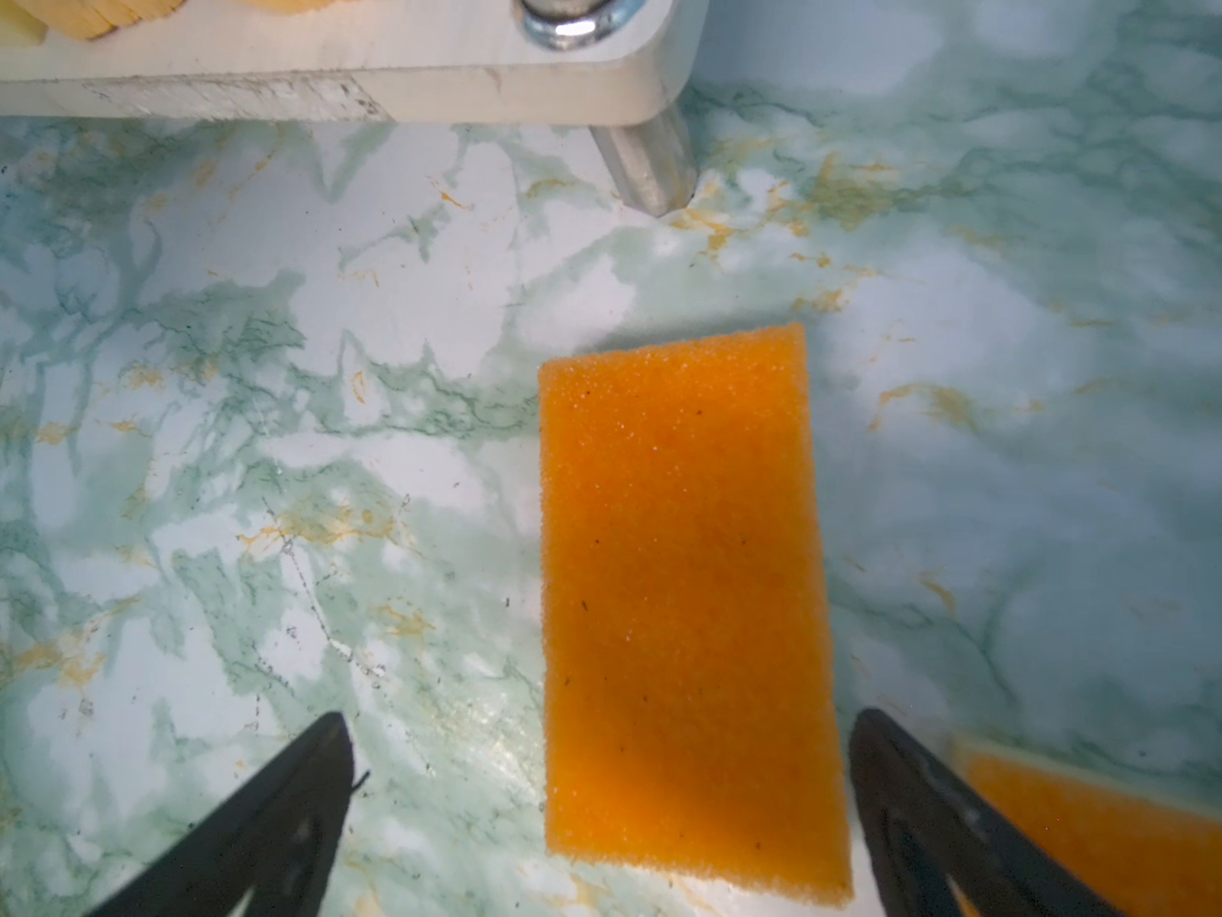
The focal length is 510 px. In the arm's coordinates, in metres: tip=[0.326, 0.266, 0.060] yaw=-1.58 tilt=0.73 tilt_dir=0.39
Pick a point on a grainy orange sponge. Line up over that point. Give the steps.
Grainy orange sponge: at (688, 644)
Spot straight below the gripper: (628, 700)
Offset right in the picture: about 0.015 m
Offset up in the picture: about 0.012 m
Picture right, in the arm's axes = (cos(yaw), sin(yaw)) = (cos(-1.58), sin(-1.58)) = (-0.009, -1.000)
Picture up, in the arm's axes = (-sin(yaw), cos(yaw)) = (1.000, -0.009)
Move = offset right * picture right + offset up * picture up = 0.015 * (-0.009, -1.000) + 0.012 * (1.000, -0.009) = (0.012, -0.015) m
Target = tip + move = (0.326, 0.266) + (0.012, -0.015) = (0.338, 0.251) m
Length of the move = sqrt(0.012^2 + (-0.015)^2) = 0.019 m
Lined up before the move (within 0.02 m)? 0.019 < 0.02, so yes
